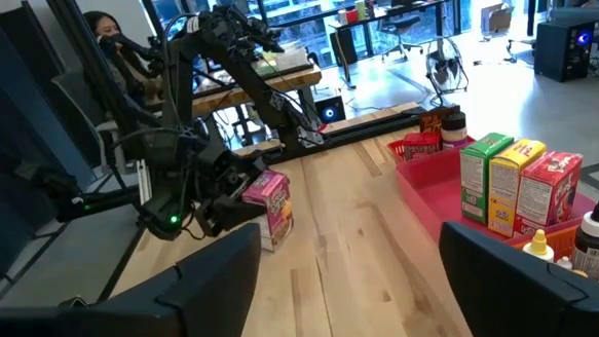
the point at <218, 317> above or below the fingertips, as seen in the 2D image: below
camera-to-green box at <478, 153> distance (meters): 0.470
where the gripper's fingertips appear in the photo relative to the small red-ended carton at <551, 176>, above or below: below
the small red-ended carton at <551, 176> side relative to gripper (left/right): right
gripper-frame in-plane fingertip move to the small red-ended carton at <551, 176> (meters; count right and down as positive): [+0.253, +0.074]
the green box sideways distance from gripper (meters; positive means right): +0.203
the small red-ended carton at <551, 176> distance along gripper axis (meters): 0.273
